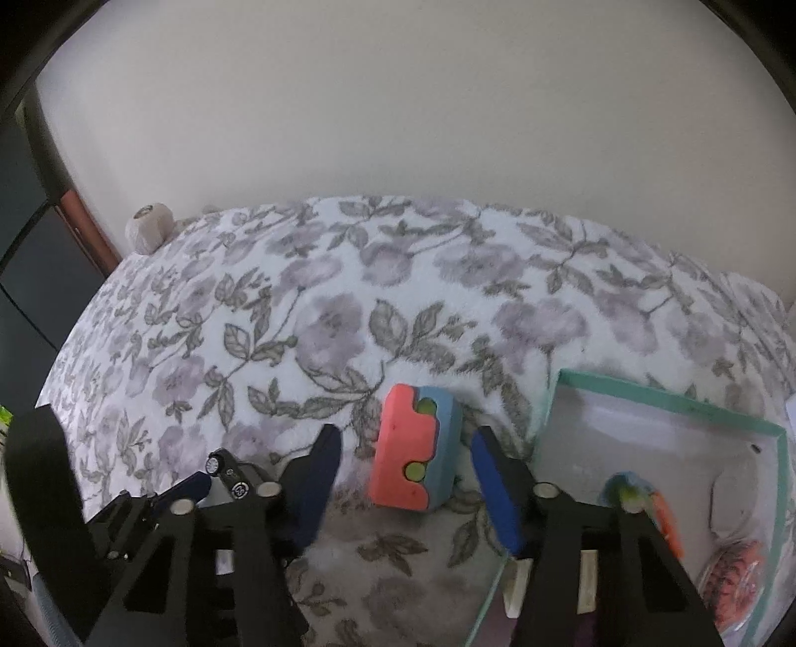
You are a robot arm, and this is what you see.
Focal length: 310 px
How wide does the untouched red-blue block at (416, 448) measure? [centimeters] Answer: 4 centimeters
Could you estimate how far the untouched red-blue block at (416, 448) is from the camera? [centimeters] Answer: 15 centimeters
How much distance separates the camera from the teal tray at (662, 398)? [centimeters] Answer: 13 centimeters
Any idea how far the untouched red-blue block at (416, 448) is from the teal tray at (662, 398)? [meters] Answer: 0.15 meters
